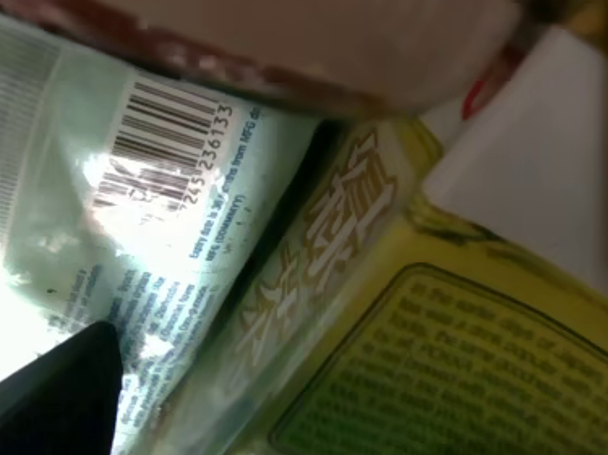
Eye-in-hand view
I need to know whether the black barcode at (153, 172) is less than 26 mm from the hand's fingertips.
Options: No | Yes
No
To point the jaws dead-on at the pale green plastic packet, how much should they move horizontally and vertically in the tool frame?
Options: left 38 mm / down 36 mm | right 38 mm / down 36 mm | right 38 mm / up 36 mm | left 38 mm / up 36 mm
left 38 mm / up 36 mm
